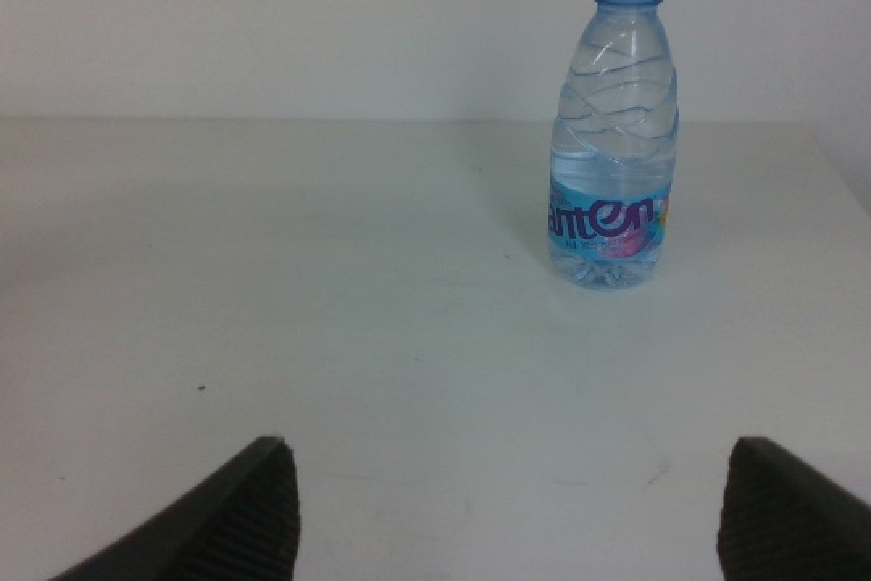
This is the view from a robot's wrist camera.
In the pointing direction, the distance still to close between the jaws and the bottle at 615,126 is 25.9 centimeters.
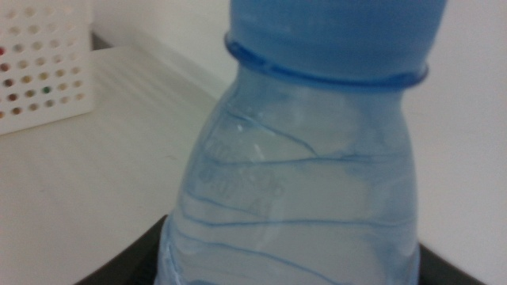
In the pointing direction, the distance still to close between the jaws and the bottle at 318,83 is 24.3 centimeters.
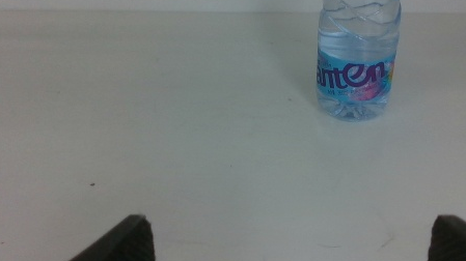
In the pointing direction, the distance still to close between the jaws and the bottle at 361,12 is 25.8 centimeters.
